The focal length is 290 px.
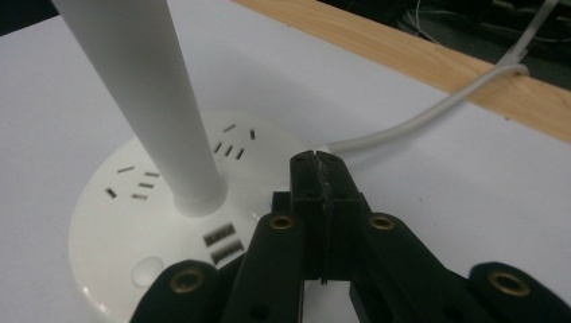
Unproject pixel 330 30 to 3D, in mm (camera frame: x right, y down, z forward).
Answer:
(50, -144, 321)

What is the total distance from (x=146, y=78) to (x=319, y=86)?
170 millimetres

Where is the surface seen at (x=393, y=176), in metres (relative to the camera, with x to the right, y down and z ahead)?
(0.065, 0.009, 0.176)

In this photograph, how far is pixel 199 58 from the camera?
25.5cm

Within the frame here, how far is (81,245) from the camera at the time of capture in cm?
12.1

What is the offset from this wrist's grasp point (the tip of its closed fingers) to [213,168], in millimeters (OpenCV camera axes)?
(-38, -3, 7)

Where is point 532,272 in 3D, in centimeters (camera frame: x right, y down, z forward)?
(12.0, 5.4, 14.1)

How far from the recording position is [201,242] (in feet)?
0.397

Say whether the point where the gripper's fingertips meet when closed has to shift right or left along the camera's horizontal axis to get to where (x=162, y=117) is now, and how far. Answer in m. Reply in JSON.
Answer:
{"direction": "left", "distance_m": 0.045}

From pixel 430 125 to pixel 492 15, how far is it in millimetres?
1829

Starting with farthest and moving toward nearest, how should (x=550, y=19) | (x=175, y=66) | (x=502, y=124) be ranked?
(x=550, y=19) → (x=502, y=124) → (x=175, y=66)

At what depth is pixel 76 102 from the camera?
0.221 meters

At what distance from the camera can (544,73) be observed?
1356mm

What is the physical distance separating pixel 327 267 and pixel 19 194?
0.192 meters

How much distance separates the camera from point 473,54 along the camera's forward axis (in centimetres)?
142.8

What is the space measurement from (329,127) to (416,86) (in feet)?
0.275

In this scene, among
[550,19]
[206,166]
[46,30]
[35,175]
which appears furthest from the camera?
[550,19]

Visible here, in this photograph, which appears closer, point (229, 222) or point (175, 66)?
point (175, 66)

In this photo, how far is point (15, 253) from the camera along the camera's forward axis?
149mm

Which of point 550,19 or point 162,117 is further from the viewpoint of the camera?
point 550,19

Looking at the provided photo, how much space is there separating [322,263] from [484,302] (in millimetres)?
36

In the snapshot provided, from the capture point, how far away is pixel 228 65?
248 mm

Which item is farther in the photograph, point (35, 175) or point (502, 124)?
point (502, 124)

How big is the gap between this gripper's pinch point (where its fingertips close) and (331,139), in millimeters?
89

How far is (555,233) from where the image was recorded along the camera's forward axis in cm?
15.3

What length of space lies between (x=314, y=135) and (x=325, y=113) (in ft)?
0.075

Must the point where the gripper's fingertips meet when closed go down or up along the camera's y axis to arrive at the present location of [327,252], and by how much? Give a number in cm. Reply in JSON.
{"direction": "down", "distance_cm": 1.8}
